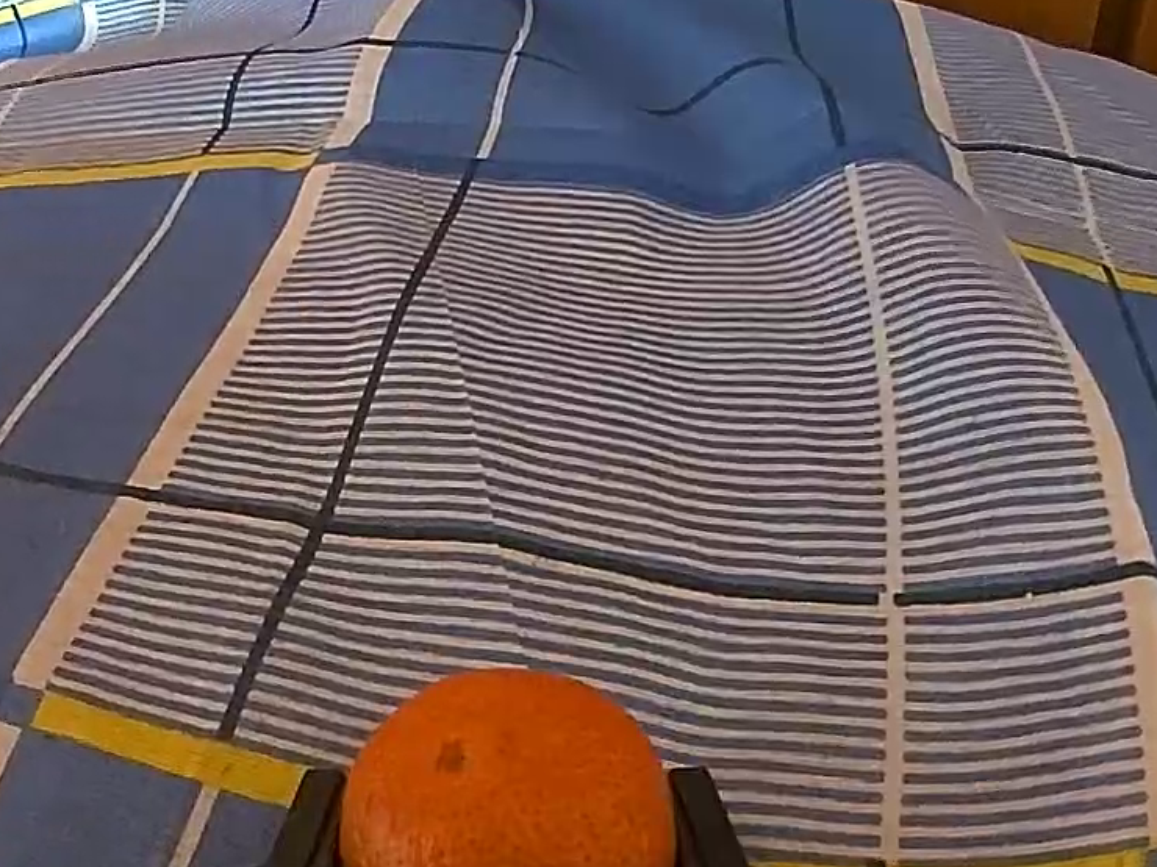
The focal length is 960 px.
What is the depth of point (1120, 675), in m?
0.11
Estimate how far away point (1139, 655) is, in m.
0.11
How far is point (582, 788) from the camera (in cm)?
9.8
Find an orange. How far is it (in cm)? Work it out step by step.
Location: (510, 800)
Edge pixels: (340, 837), (674, 837)
Size in pixels = 674 - 340 = 334 px
Real size ≈ 3.6 cm
Distance = focal length * real size / size in pixels = 960 * 3.6 / 334 = 10.3 cm
